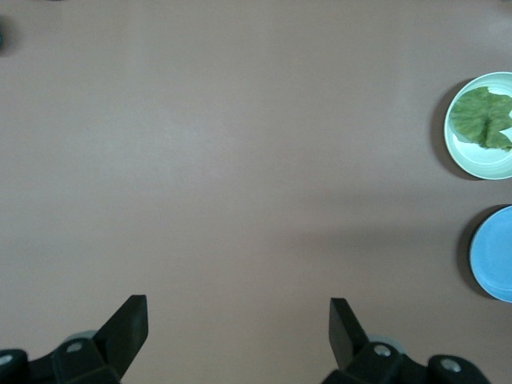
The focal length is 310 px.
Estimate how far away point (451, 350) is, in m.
0.636
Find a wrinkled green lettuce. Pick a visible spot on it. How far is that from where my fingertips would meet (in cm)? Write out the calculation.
Where the fingertips would meet: pixel (239, 312), depth ≈ 16.4 cm
Wrinkled green lettuce: pixel (481, 114), depth ≈ 57.5 cm
Ahead = object depth − fingertip depth = 57.5 − 16.4 = 41.1 cm
Right of the fingertips ≈ 42.7 cm
Down from the fingertips ≈ -21.5 cm
Straight-line distance = √(ahead² + right² + down²) = √(41.1² + 42.7² + (-21.5)²) = 63.0 cm
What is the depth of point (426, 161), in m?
0.604
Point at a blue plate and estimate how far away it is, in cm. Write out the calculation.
Position in the image: (491, 244)
Edge pixels: (490, 215), (490, 294)
Size in pixels = 294 − 215 = 79 px
Physical size ≈ 15.8 cm
Distance = focal length × physical size ÷ size in pixels = 310 × 15.8 ÷ 79 = 62.0 cm
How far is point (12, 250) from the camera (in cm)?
62.5
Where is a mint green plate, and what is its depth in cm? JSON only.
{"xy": [491, 164], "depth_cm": 59.5}
